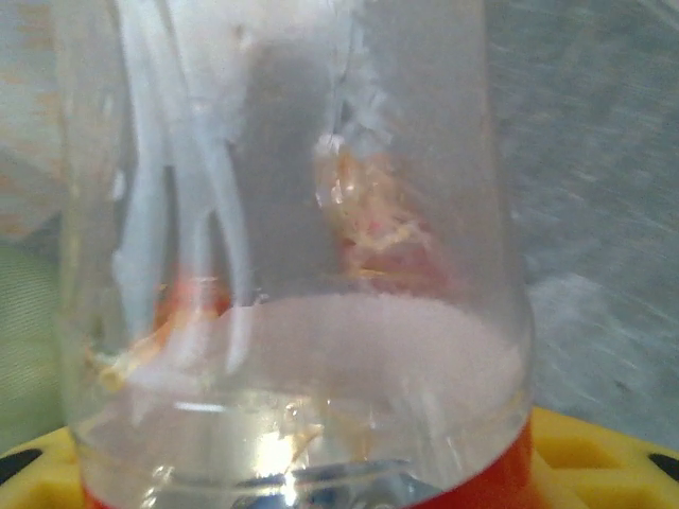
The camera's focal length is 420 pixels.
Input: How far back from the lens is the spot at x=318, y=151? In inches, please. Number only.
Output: 16.4
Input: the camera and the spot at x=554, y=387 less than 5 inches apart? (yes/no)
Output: No.
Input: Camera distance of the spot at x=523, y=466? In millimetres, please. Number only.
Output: 60
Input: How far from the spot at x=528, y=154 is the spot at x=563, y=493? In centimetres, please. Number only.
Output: 30.2
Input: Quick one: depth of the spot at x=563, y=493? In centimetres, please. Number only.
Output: 5.4
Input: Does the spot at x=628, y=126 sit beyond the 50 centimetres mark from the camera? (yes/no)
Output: No.
